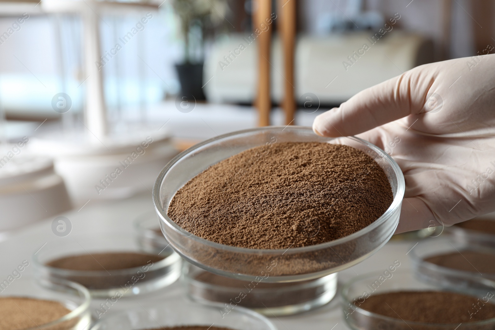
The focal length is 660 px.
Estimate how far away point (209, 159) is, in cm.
31.6
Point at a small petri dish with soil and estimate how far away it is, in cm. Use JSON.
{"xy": [279, 203], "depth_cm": 27.2}
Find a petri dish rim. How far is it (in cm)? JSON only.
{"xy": [289, 250], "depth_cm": 24.3}
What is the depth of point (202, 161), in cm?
31.4
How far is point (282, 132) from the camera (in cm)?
32.1
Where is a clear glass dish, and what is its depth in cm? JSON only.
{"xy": [272, 259], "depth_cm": 24.6}
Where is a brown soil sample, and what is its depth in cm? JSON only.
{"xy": [284, 196], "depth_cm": 27.5}
